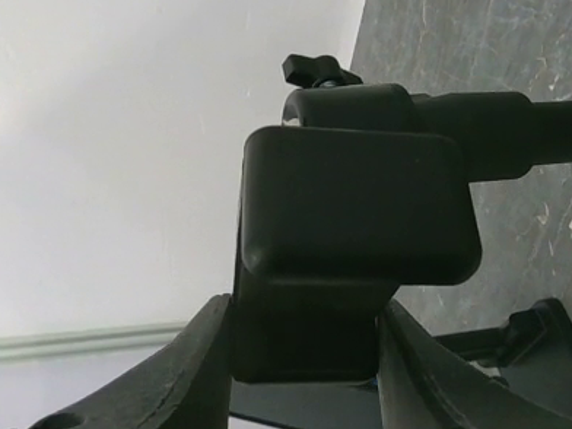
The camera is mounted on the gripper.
As far as I can tell, the spot at pixel x=566, y=349 is 28.4 centimeters from the camera.
Relative to the camera, the spot at pixel x=565, y=329 sits at a depth of 29.0 centimeters.
The photo places the spot at pixel x=431, y=378 at a depth of 8.9 centimeters.
The spot at pixel x=280, y=257 sits 8.8 centimeters from the camera.
Straight-line distance, the spot at pixel x=565, y=329 to the spot at pixel x=280, y=257: 25.6 centimeters.
